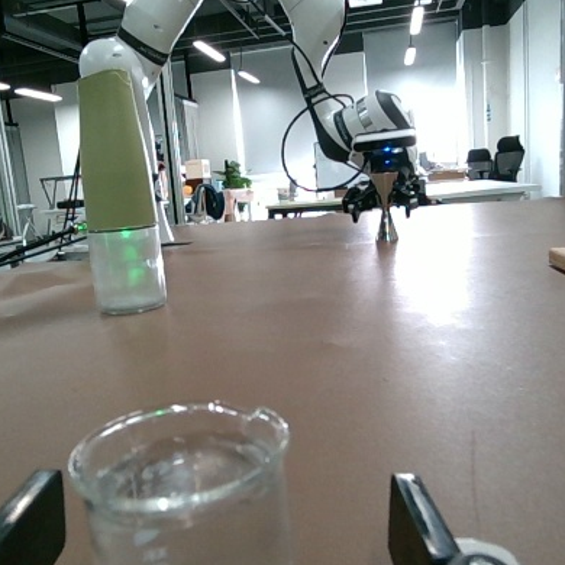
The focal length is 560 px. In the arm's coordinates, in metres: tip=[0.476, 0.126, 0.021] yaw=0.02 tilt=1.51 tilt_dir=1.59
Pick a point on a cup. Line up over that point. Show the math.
Cup: at (180, 481)
Where the gripper would land: (232, 489)
Offset right in the image ≈ -0.020 m
Offset up in the image ≈ 0.018 m
Image right, in the arm's axes = (cos(yaw), sin(yaw)) = (cos(0.02), sin(0.02)) = (1.000, 0.020)
Image up, in the arm's axes = (-sin(yaw), cos(yaw)) = (-0.020, 1.000)
Move = offset right × image right + offset up × image up = -0.020 × (1.000, 0.020) + 0.018 × (-0.020, 1.000) = (-0.020, 0.018) m
New position = tip + move = (0.476, 0.126) + (-0.020, 0.018) = (0.456, 0.144) m
Distance to move = √((-0.020)² + 0.018²) = 0.027 m
Already lined up (within 0.02 m)? 0.027 ≥ 0.02, so no
